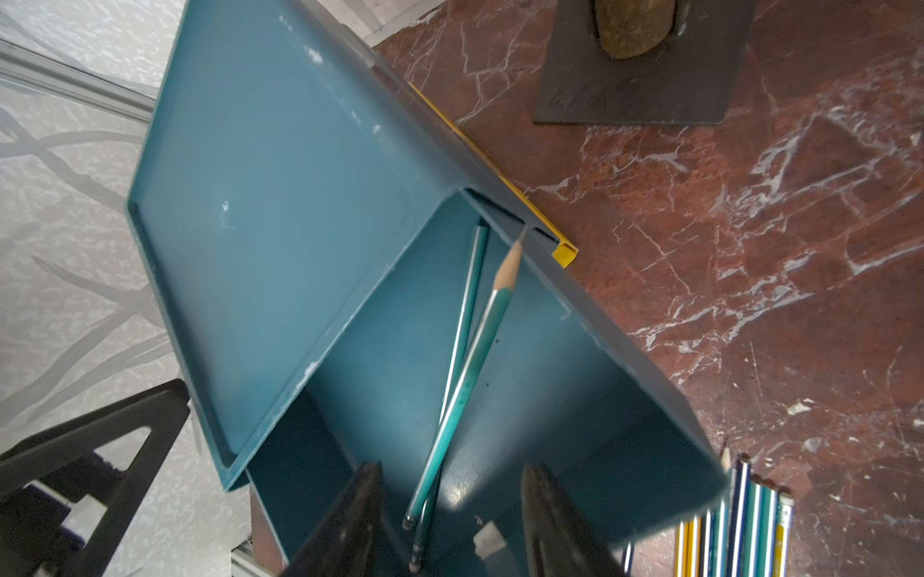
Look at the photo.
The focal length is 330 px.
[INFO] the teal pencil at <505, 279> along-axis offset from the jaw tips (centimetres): 3
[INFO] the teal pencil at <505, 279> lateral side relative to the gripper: right
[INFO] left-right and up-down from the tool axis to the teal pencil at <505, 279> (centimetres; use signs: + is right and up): (2, 5)
